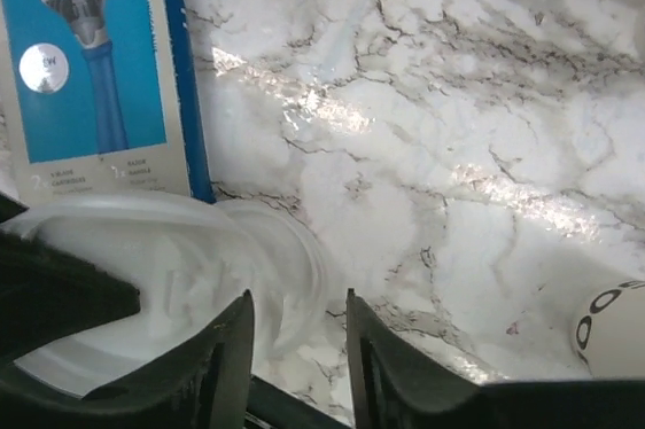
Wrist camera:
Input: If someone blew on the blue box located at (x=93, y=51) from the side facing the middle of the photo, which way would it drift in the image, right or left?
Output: left
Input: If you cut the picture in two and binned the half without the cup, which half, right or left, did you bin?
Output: left
